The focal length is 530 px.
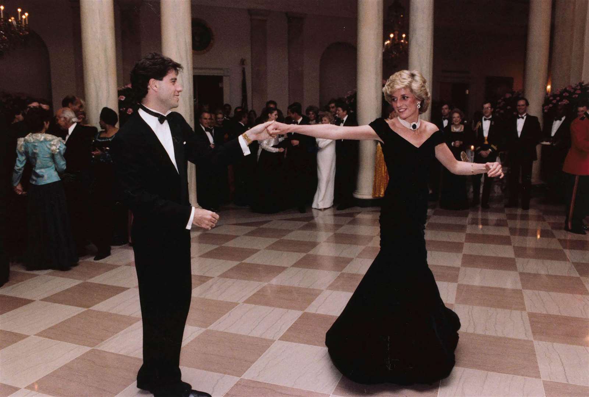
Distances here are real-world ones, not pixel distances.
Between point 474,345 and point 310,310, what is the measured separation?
1.25 metres

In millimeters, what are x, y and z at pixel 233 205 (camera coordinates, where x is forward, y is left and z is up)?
(9516, 1092, -122)

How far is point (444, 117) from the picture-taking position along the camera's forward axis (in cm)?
948

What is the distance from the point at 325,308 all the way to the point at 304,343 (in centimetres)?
69

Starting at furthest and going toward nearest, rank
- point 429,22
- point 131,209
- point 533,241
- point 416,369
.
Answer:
point 429,22 → point 533,241 → point 416,369 → point 131,209

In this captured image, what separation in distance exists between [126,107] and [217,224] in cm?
206

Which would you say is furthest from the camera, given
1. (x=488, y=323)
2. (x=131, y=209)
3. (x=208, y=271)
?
(x=208, y=271)

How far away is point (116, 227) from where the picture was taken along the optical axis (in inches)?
257

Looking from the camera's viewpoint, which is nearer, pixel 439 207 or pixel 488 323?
pixel 488 323

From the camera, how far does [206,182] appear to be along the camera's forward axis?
8594mm

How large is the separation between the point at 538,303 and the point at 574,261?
62.8 inches

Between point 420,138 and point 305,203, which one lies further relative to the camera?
point 305,203

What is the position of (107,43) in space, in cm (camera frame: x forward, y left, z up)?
(673, 238, 198)

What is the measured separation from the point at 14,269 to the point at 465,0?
15.0 metres

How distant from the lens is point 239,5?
13477 millimetres

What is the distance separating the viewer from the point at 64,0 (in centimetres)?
1198

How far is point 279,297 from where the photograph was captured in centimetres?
445

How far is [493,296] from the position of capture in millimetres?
4430

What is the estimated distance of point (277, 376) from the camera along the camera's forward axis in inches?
120

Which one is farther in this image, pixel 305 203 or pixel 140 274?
pixel 305 203

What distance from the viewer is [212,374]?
311 cm

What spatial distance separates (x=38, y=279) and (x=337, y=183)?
16.7 ft

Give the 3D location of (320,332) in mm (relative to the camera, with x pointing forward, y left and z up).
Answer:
(3713, -186, -939)
